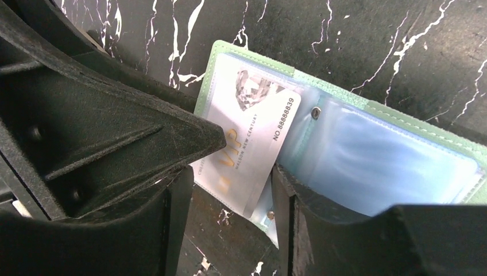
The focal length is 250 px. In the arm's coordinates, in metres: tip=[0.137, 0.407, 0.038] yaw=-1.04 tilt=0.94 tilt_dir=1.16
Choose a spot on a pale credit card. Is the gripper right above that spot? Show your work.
Pale credit card: pixel (252, 106)
Spot straight below the gripper: (240, 166)
Offset right in the picture ~ 0.009 m
Offset up in the picture ~ 0.037 m
Picture right, in the arm's axes = (cos(yaw), sin(yaw)) = (cos(-1.04), sin(-1.04)) = (0.506, -0.862)
Picture up, in the arm's axes = (-sin(yaw), cos(yaw)) = (0.862, 0.506)
Move = offset right * picture right + offset up * picture up = 0.009 * (0.506, -0.862) + 0.037 * (0.862, 0.506) = (0.036, 0.011) m
Target = tip + move = (0.137, 0.407) + (0.036, 0.011) = (0.173, 0.418) m
Length of the move = sqrt(0.036**2 + 0.011**2) = 0.038 m
Lined up (within 0.02 m)? 0.038 >= 0.02, so no
